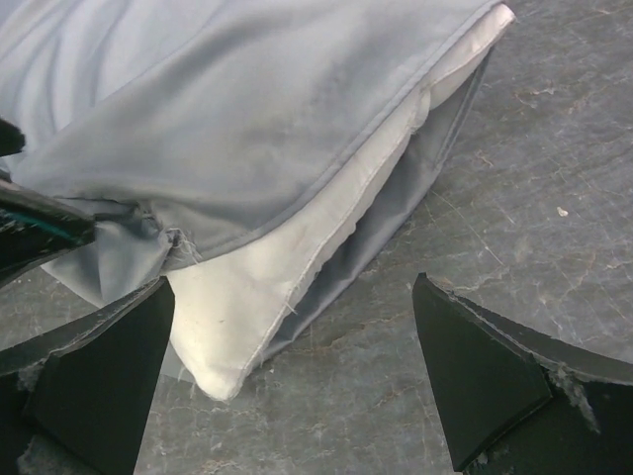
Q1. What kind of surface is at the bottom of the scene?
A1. A dark grey, scuffed surface with marble-like veins

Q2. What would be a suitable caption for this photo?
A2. A robot's gripper works at a grey cover partly over a white pillow.

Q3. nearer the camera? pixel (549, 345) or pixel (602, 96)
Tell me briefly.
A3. Pixel (549, 345), it seems.

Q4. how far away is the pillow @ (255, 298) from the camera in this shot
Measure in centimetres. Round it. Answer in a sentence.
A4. The depth is 24 centimeters.

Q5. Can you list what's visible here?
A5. White pillow, grey pillowcase, black gripper parts, dark grey surface

